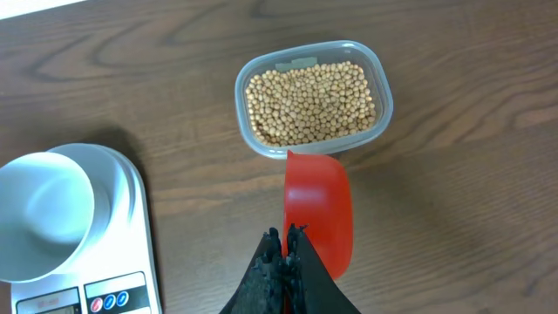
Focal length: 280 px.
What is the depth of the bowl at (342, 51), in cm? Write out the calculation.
Actual span ~ 16.0 cm
Opposite edges: (237, 114), (388, 86)
Span in pixels = sqrt((388 - 237)**2 + (114 - 86)**2) = 154 px
Distance = focal length * actual span / span in pixels = 280 * 16.0 / 154 = 29.1 cm
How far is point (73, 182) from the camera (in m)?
0.31
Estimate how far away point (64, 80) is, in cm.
39.3
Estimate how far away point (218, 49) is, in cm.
39.6
